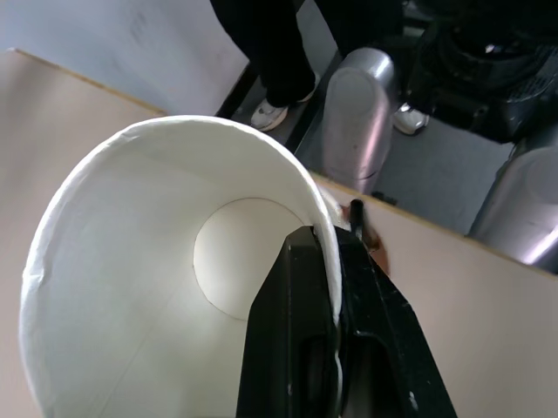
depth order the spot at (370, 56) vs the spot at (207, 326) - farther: The spot at (370, 56)
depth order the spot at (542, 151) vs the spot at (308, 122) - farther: The spot at (308, 122)
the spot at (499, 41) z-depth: 34.2 centimetres
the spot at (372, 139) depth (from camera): 48.6 centimetres
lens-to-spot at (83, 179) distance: 7.3 centimetres
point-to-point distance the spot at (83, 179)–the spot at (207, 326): 7.8 centimetres
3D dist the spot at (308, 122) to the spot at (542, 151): 67.7 centimetres
